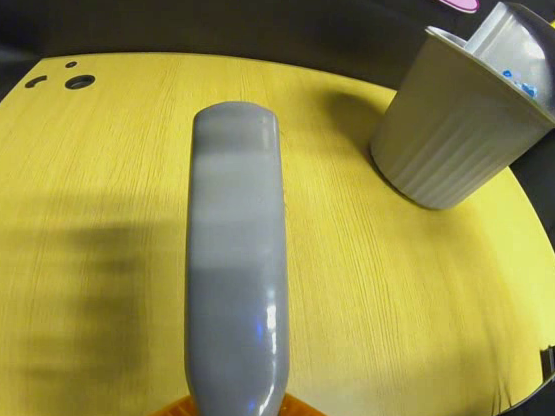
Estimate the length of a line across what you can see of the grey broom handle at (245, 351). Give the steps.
Real size: about 3.2 cm
Endpoints: (186, 353), (288, 351)
Apparent size = sqrt((288 - 186)^2 + (353 - 351)^2) = 102 px
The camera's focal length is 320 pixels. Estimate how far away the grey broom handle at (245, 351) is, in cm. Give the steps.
Depth = focal length * real size / apparent size = 320 * 3.2 / 102 = 10.0 cm
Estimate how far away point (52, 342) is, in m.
0.252
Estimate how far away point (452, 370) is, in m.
0.295
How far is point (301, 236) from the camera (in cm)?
35.4
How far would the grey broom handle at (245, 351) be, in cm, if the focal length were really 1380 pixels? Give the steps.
Depth = focal length * real size / apparent size = 1380 * 3.2 / 102 = 43.3 cm
